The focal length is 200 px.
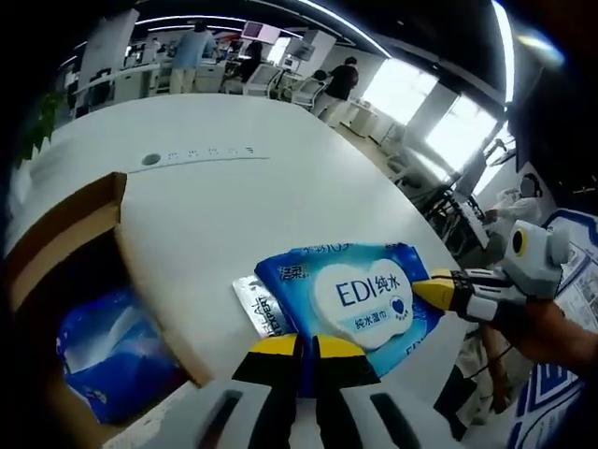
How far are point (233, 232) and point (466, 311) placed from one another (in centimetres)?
28.1

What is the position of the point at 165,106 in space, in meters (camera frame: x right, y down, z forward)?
(-0.455, -0.434, 0.394)

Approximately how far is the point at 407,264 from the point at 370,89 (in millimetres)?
4815

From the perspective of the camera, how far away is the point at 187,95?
490mm

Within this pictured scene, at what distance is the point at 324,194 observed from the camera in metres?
0.39

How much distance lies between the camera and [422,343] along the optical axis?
0.837 ft

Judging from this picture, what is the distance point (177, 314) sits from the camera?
15.7 cm

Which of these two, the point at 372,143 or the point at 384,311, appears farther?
the point at 372,143

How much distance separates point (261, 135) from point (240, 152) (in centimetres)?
12.5

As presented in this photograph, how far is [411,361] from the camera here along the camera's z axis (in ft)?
0.74

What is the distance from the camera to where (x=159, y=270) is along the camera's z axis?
17.1cm

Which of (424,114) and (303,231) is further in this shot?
(424,114)

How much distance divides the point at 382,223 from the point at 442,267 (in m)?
0.22

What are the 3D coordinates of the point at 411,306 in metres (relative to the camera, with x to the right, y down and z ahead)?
(0.097, 0.060, 0.158)

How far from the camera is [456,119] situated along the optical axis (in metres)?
2.31

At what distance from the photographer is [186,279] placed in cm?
18.2

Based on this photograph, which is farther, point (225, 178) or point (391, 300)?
point (225, 178)
